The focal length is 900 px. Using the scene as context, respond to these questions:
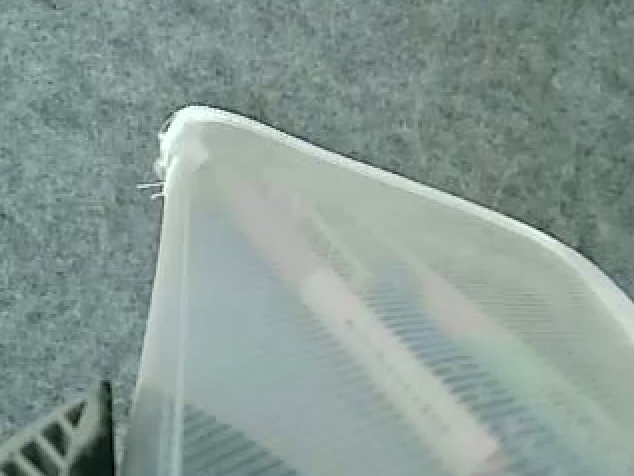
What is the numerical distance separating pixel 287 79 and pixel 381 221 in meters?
0.05

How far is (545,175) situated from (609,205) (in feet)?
0.07

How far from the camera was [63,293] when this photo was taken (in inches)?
9.66

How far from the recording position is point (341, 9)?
27.2cm

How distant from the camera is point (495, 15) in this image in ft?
0.92

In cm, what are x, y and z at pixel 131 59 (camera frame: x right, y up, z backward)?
(-5.3, 5.1, -25.7)

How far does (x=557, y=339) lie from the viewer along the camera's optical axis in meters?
0.26

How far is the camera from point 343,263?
0.808 feet

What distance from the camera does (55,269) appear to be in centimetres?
24.6

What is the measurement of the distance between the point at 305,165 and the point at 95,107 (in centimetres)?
6.2

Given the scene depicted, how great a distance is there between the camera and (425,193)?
27.1cm

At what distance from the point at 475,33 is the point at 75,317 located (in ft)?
0.47

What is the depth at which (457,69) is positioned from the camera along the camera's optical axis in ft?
0.91

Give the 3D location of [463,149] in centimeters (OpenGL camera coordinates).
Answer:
(4.2, 2.6, -27.5)

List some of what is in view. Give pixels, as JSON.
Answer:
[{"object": "translucent white mesh pouch", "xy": [267, 259]}]
